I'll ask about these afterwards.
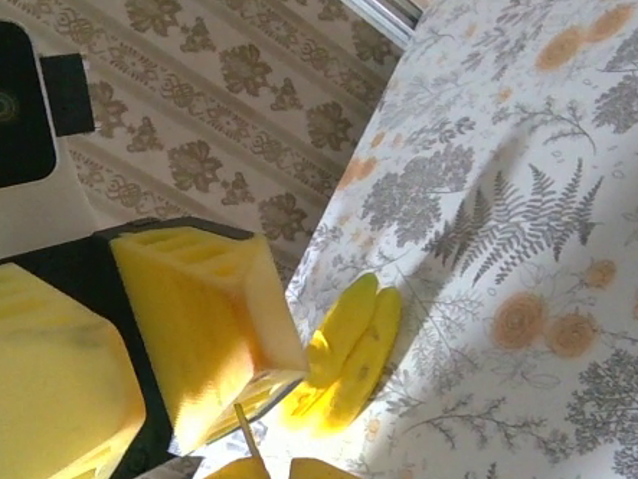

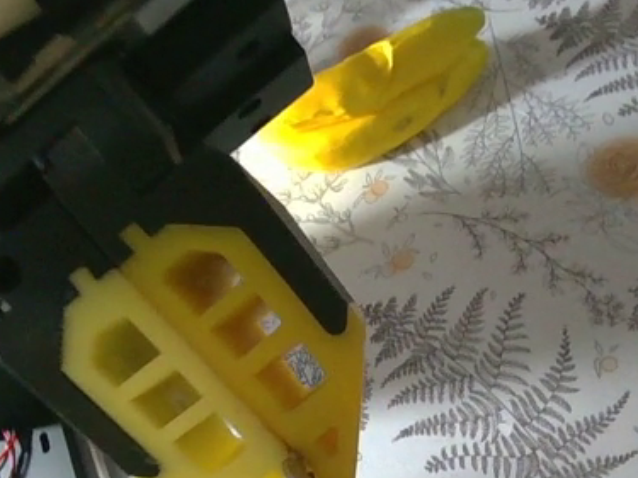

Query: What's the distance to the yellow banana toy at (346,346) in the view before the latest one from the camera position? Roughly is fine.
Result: 44 centimetres.
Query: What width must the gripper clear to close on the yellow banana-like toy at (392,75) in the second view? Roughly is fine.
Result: 6 centimetres, roughly.
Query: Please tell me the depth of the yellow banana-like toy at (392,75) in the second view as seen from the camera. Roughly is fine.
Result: Maybe 39 centimetres.
